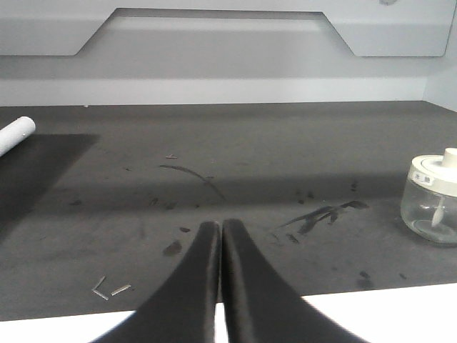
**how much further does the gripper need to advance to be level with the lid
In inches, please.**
9.8 in

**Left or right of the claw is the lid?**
right

